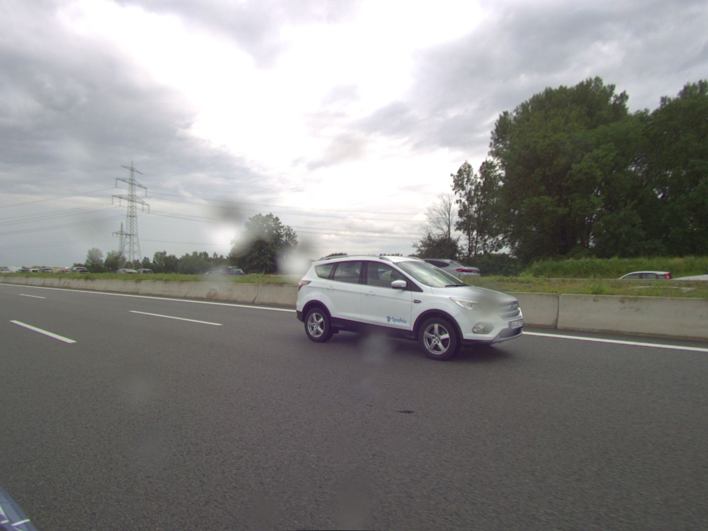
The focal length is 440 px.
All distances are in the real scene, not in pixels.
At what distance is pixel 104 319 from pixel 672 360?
13842 millimetres

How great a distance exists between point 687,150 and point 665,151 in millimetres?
2362

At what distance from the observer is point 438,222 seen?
225 feet

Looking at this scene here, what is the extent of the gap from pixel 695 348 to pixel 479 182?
5697 centimetres

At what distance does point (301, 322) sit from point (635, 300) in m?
7.10

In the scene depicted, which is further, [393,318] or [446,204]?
[446,204]

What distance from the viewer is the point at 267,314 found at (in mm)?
9648

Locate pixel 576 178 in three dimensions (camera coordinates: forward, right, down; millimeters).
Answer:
(64058, 31436, -12080)

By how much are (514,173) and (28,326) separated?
7159cm

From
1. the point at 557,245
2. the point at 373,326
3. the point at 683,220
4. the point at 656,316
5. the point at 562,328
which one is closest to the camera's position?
the point at 373,326

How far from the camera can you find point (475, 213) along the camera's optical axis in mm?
66441

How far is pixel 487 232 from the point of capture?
6463 cm

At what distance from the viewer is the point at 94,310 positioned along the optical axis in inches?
630

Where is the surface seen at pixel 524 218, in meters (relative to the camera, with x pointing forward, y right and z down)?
(71.07, 26.81, -7.27)

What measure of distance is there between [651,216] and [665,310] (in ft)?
230

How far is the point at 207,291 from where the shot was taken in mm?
21333

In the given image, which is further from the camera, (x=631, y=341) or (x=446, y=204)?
(x=446, y=204)

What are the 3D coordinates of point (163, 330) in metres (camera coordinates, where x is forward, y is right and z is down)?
(10.87, -4.79, 1.58)

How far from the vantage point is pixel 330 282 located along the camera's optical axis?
8.55 meters

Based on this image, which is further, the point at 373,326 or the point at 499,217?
the point at 499,217

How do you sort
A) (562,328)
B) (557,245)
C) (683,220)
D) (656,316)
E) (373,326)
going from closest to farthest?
(373,326) → (656,316) → (562,328) → (683,220) → (557,245)

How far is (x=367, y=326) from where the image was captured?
8.21 meters

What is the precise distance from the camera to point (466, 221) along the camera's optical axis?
63.2 m
